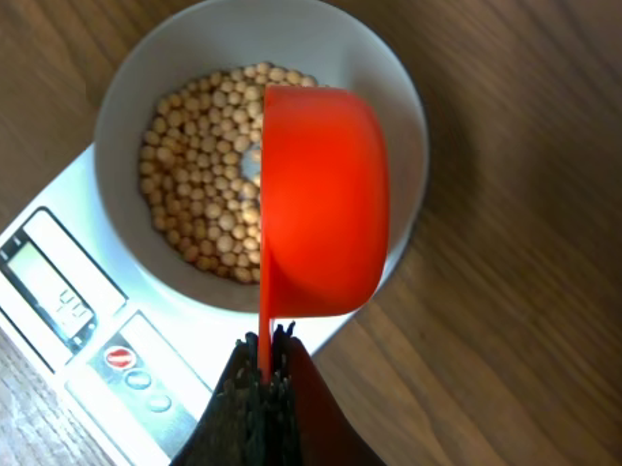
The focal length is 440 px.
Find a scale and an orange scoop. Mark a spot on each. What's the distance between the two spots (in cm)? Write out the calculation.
Scale: pixel (128, 345), depth ≈ 21.5 cm
Orange scoop: pixel (324, 199), depth ≈ 9.6 cm
Offset across the image ≈ 10.2 cm
Depth offset = 21.5 - 9.6 = 11.9 cm
Straight-line distance = sqrt(offset across the image^2 + depth offset^2) = sqrt(10.2^2 + 11.9^2) = 15.7 cm
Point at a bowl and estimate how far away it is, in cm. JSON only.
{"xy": [242, 29], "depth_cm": 17.7}
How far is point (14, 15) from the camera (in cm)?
26.1
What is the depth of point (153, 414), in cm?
21.3
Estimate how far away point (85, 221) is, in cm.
22.0
